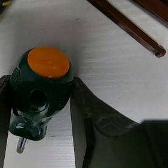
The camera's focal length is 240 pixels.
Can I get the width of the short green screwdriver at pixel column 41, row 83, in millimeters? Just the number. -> 31
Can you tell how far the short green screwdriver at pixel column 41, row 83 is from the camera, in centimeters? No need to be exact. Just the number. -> 12
